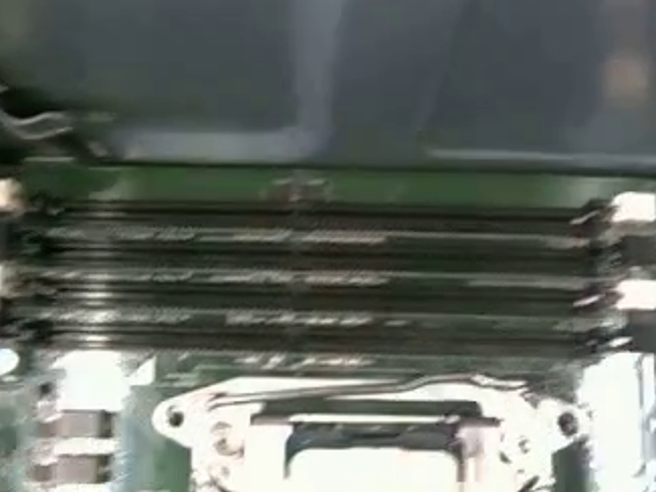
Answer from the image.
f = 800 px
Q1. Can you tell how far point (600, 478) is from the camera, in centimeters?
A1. 19.1 cm

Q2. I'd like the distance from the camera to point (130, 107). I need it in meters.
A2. 0.182 m

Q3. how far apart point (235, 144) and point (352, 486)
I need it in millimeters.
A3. 88 mm

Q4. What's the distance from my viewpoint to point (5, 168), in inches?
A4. 8.1 in

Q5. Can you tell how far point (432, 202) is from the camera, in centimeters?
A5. 20.4 cm

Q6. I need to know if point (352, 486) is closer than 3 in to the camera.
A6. no

